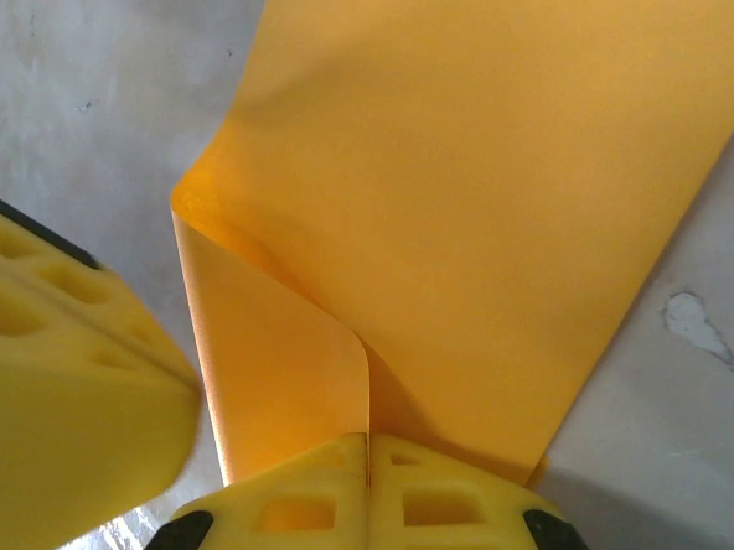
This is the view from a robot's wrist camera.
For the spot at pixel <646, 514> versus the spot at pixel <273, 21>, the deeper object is the spot at pixel <273, 21>.
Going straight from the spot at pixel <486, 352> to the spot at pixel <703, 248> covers 3.5 cm.
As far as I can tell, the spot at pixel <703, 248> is 6.7 cm from the camera.
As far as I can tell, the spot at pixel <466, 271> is 8.6 cm from the camera.
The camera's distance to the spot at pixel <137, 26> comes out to 14.4 cm.
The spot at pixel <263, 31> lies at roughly 11.4 cm from the camera.
